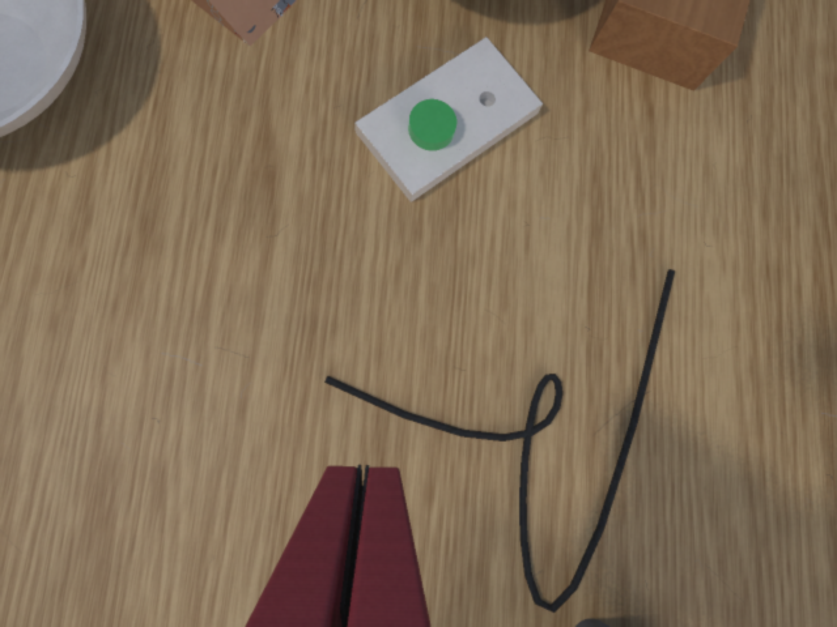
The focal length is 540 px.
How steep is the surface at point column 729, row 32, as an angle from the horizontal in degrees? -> about 0 deg
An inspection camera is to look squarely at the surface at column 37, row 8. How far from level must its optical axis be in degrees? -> about 56 deg
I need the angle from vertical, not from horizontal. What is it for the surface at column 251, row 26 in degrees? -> about 58 deg
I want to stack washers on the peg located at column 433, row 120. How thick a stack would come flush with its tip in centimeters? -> about 1 cm
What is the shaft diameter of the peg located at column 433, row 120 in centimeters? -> about 3 cm
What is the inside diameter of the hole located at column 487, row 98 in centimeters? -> about 1 cm
